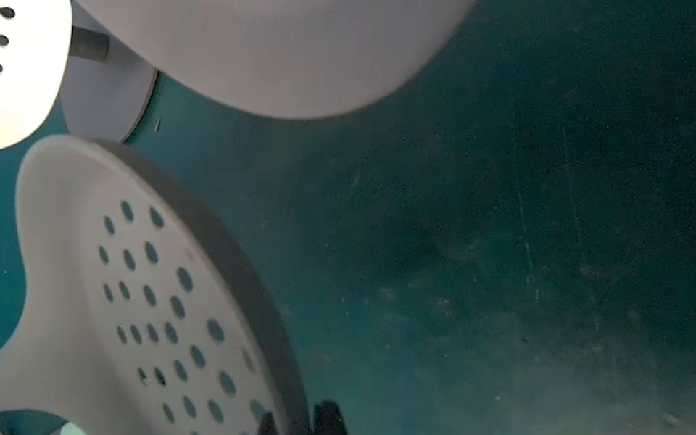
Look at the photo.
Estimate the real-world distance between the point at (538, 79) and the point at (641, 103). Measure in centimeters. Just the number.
3
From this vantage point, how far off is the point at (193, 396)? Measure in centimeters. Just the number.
12
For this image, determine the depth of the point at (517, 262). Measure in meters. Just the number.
0.17
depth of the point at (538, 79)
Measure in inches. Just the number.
6
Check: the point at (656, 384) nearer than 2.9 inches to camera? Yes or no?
no
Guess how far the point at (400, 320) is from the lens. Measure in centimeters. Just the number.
19
